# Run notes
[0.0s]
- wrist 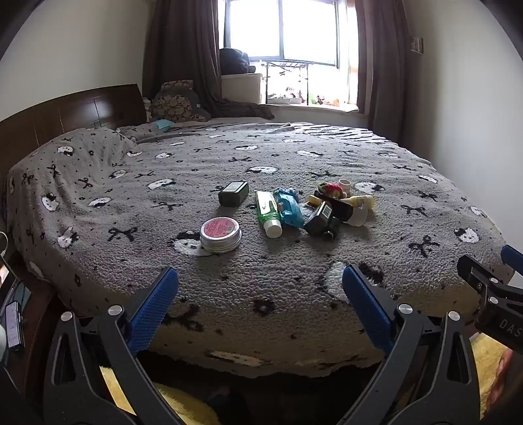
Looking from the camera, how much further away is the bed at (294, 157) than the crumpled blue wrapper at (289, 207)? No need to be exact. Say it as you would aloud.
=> Thirty-three centimetres.
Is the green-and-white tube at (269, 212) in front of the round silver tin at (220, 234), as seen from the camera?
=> No.
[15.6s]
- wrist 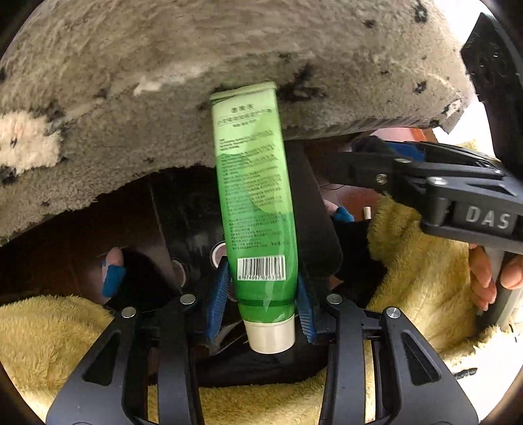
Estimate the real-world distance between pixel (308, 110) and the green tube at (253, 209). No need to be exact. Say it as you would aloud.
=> Eleven centimetres.
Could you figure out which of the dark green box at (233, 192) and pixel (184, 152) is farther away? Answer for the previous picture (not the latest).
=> Pixel (184, 152).
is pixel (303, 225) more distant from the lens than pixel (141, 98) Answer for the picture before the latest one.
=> No.
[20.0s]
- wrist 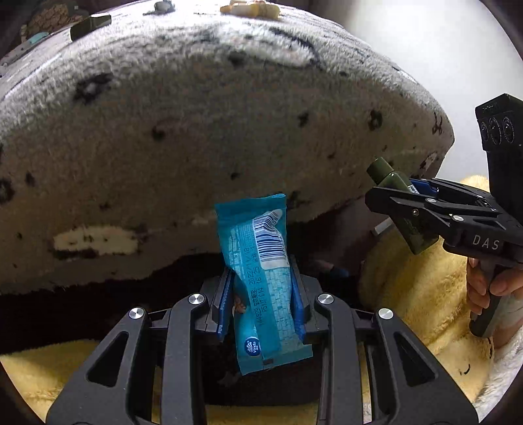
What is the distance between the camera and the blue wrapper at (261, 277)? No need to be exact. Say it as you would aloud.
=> Nine centimetres.
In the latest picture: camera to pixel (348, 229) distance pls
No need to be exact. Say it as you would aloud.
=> Seventy centimetres.
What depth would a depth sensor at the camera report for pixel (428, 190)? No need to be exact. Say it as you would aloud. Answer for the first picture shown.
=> Forty-nine centimetres.
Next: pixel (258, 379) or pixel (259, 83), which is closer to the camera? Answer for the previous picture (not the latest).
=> Pixel (259, 83).
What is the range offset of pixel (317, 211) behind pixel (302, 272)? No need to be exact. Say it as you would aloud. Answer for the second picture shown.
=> Fourteen centimetres.
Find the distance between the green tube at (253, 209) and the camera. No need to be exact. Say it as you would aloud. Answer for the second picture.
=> Eleven centimetres.
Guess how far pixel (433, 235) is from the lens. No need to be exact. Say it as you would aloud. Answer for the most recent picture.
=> Ten centimetres.
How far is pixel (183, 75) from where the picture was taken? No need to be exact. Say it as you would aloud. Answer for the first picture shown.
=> One hundred forty-six centimetres.
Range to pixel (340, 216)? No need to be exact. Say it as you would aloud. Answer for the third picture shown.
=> Seventy-two centimetres.
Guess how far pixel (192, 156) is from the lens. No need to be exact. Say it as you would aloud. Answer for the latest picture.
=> Twelve centimetres.
